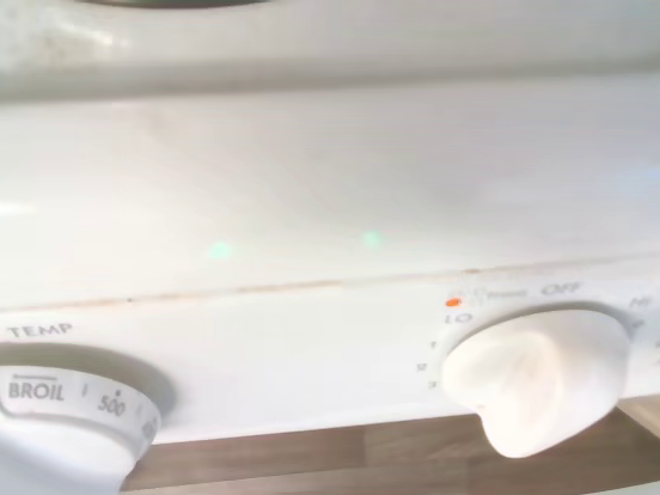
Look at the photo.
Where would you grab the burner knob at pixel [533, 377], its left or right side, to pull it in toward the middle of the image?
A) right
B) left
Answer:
B
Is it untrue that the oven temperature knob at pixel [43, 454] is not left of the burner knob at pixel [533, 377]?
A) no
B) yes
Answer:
B
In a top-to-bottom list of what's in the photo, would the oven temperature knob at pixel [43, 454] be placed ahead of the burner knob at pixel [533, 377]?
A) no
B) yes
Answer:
A
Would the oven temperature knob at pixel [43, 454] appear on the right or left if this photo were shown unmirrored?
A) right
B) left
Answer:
B
